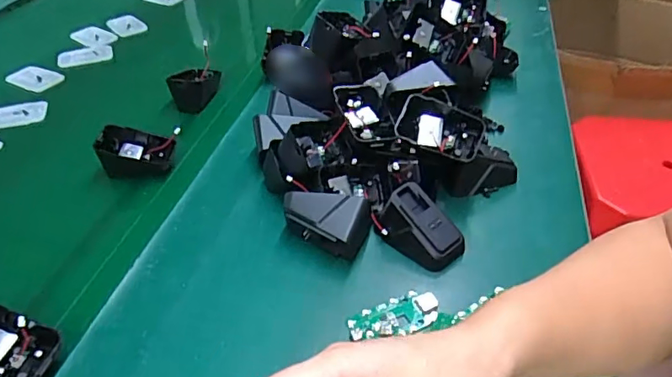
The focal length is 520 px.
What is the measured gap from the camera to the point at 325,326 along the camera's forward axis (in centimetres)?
35.6

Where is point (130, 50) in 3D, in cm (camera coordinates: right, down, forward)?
(-29.7, -20.1, 74.7)

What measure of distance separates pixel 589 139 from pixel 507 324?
910mm

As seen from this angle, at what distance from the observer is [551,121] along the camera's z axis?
0.557 meters

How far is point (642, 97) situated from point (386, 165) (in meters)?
0.846

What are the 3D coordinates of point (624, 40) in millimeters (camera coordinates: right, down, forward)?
(728, -373, 1302)

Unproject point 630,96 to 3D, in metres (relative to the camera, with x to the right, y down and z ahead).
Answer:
(0.598, -0.187, 1.047)

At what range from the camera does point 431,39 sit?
565 mm

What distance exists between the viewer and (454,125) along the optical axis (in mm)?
451

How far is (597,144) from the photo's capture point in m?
1.021

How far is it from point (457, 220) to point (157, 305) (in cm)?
24.3

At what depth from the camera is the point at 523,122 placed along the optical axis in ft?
1.819

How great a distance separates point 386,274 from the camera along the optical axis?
393 millimetres

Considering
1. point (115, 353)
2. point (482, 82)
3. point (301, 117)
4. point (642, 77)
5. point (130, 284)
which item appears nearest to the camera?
point (115, 353)

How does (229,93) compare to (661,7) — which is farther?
(661,7)

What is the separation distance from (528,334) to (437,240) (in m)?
0.151

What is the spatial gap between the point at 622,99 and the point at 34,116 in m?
1.039

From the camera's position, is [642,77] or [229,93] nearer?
[229,93]

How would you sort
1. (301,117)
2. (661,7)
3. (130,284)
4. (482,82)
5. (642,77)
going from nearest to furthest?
(130,284) < (301,117) < (482,82) < (642,77) < (661,7)

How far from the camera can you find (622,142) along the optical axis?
100.5 cm

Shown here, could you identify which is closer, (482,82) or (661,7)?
(482,82)

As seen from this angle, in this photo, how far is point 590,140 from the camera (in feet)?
3.381

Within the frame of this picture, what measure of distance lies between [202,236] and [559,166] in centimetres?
33.8
